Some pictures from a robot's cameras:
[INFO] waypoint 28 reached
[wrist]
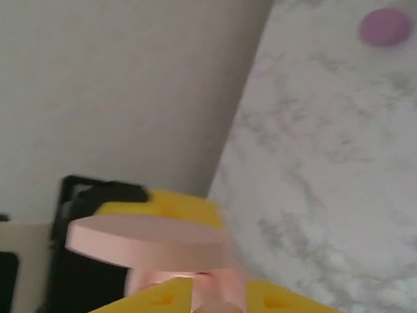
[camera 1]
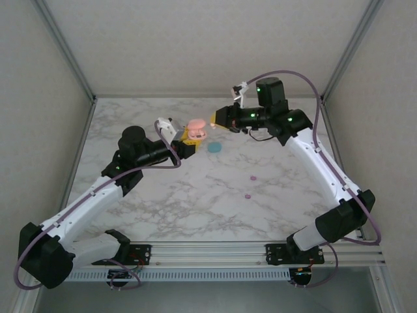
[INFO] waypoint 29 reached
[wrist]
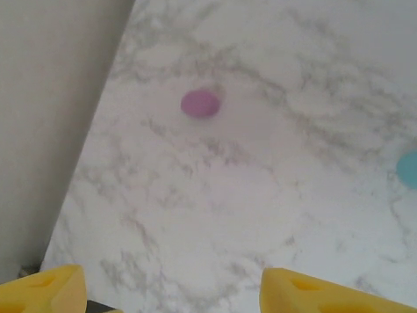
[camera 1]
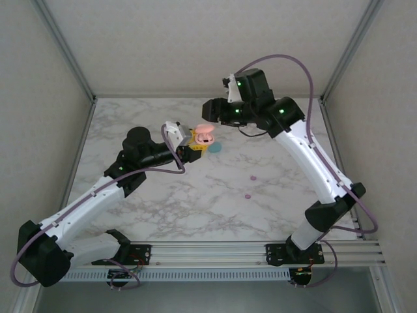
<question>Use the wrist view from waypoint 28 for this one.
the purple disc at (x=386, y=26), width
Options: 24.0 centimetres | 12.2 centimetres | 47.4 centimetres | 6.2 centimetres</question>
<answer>6.2 centimetres</answer>
